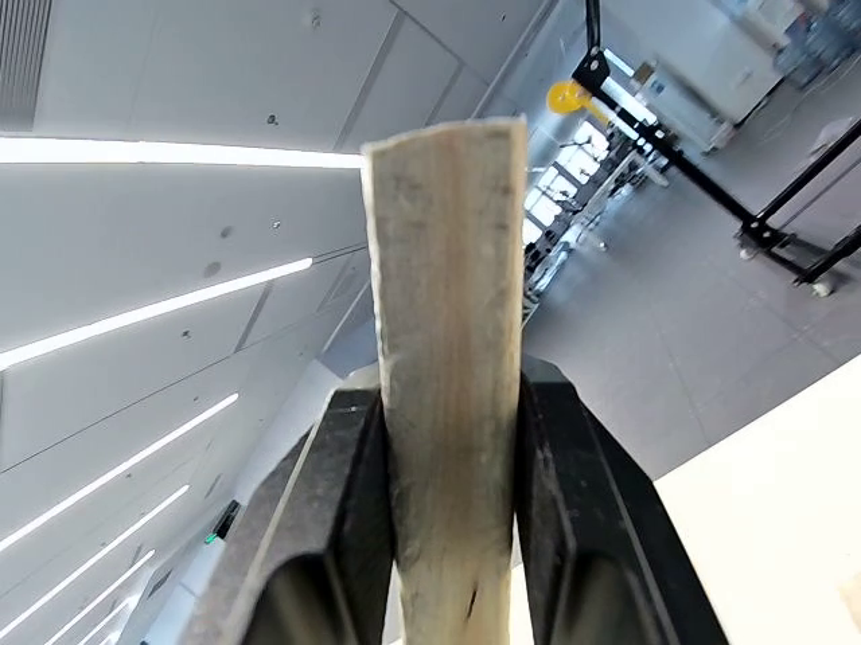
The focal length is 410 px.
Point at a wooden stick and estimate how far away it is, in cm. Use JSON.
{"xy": [444, 187], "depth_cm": 6.3}
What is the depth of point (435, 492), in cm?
7.6
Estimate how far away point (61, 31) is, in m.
1.504
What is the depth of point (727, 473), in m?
0.388
